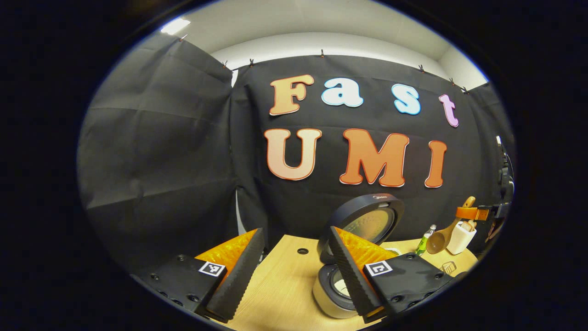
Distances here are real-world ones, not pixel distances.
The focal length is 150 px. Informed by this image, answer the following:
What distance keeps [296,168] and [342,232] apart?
2.166 feet

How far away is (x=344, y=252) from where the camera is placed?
0.094 metres

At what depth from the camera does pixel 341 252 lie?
0.100 meters

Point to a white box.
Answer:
(460, 236)

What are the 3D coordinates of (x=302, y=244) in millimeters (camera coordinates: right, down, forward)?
(37, 471, 697)

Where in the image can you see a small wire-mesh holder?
[448, 267]

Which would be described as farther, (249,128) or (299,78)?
(249,128)

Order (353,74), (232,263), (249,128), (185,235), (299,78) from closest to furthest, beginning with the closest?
(232,263) < (185,235) < (353,74) < (299,78) < (249,128)

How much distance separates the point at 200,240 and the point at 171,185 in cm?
37.6

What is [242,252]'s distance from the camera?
94 mm

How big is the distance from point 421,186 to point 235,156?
1.127 meters

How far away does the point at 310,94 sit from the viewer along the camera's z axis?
0.725 meters

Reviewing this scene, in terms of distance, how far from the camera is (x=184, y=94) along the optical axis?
49.5cm

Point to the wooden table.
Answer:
(285, 280)

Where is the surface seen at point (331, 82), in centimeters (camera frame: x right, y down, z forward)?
(20.3, -54.7, 67.9)

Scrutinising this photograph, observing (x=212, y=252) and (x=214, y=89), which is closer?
(x=212, y=252)

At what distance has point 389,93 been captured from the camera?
575 mm

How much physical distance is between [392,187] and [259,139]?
817 mm

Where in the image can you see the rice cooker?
(333, 289)

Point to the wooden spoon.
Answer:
(437, 241)

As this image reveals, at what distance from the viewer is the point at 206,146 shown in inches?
27.18

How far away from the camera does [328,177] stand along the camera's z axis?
0.728 metres
